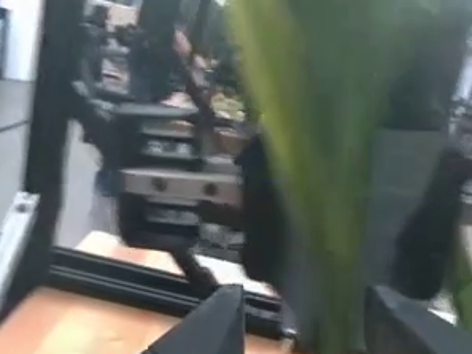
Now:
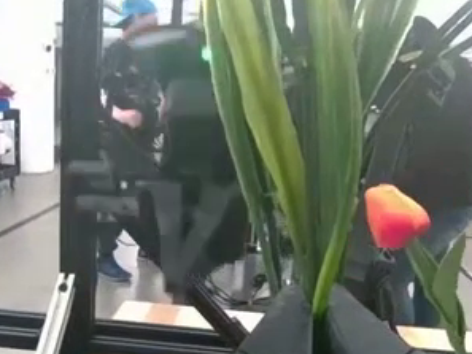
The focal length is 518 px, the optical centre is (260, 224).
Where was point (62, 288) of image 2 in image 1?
[21, 209]
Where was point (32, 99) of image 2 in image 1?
[24, 0]
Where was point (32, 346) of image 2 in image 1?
out of view
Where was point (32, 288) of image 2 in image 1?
out of view
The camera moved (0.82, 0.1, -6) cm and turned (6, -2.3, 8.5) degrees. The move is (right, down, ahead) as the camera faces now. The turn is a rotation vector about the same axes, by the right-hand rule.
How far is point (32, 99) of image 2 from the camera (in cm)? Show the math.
In image 1: (24, 0)
Lens distortion: small
With the camera's turn undone = (24, 0) rotated by (-6, 2.3, -8.5) degrees = (31, 98)
Shift in x = 31 - 32 = -1 px, too small to triangulate
Estimated depth ≈ 449.6 cm
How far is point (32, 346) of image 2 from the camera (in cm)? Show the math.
In image 1: out of view, so can't triangulate
Estimated depth ≈ 64.1 cm
